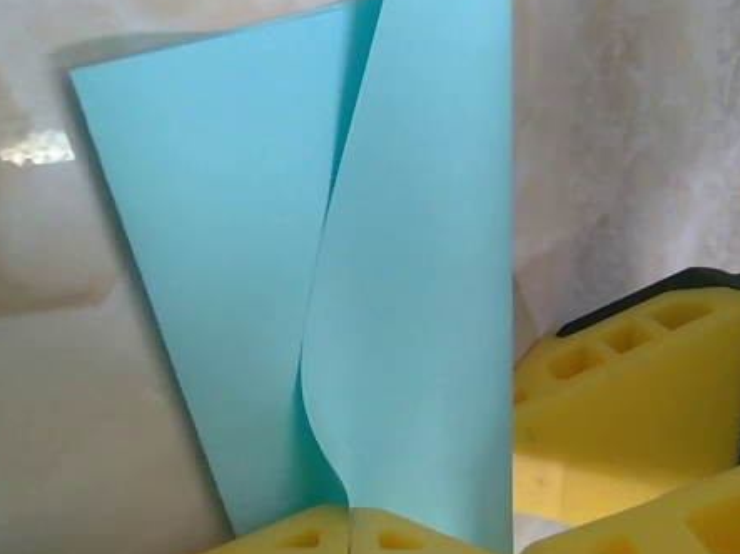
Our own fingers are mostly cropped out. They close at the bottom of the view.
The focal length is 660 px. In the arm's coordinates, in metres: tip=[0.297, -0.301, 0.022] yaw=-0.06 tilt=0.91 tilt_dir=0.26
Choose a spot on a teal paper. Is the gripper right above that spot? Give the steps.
Teal paper: at (313, 201)
Spot straight below the gripper: (350, 538)
Offset right in the image ≈ -0.003 m
Offset up in the image ≈ 0.048 m
Image right, in the arm's axes = (cos(yaw), sin(yaw)) = (cos(-0.06), sin(-0.06)) = (0.998, -0.060)
Image up, in the arm's axes = (-sin(yaw), cos(yaw)) = (0.060, 0.998)
Move = offset right × image right + offset up × image up = -0.003 × (0.998, -0.060) + 0.048 × (0.060, 0.998) = (0.000, 0.048) m
New position = tip + move = (0.297, -0.301) + (0.000, 0.048) = (0.297, -0.253) m
Distance to move = √(0.000² + 0.048²) = 0.048 m
Lined up (within 0.02 m)? 0.048 ≥ 0.02, so no
